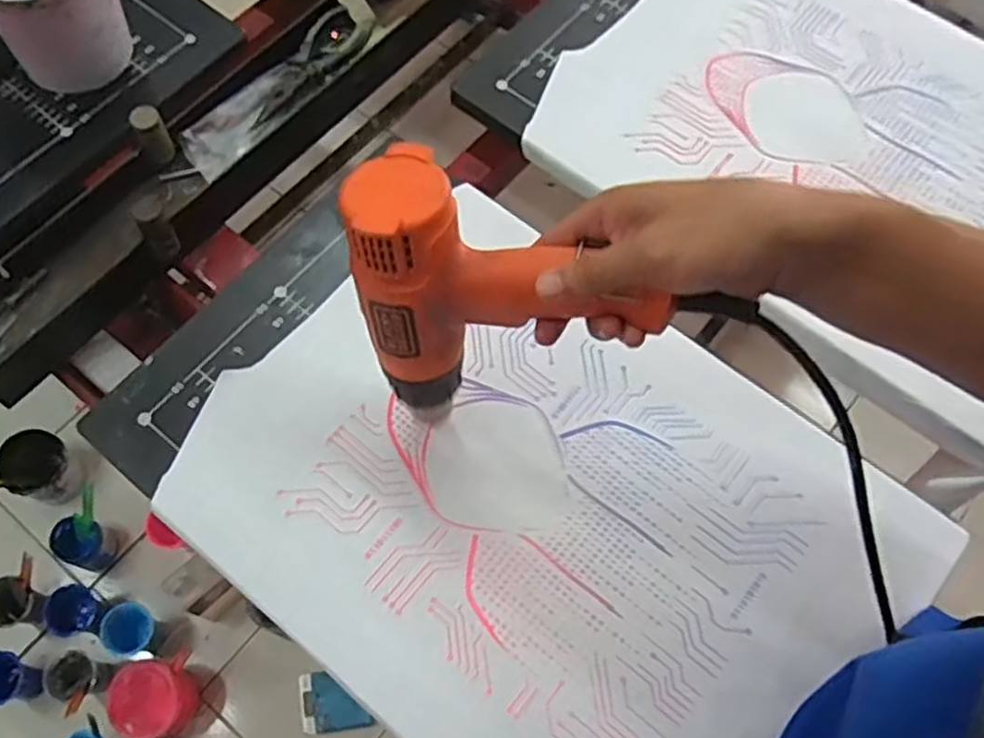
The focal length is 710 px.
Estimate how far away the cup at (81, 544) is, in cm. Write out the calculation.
Endpoints: (49, 534), (120, 557)
True size: about 14.2 cm
Size in the image = sqrt((120 - 49)^2 + (557 - 534)^2) = 75 px
Distance = focal length * true size / size in the image = 710 * 14.2 / 75 = 134.4 cm
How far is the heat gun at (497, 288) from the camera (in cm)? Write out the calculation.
Endpoints: (393, 391), (670, 296)
True size: about 18.0 cm
Size in the image = sqrt((670 - 393)^2 + (391 - 296)^2) = 293 px
Distance = focal length * true size / size in the image = 710 * 18.0 / 293 = 43.6 cm
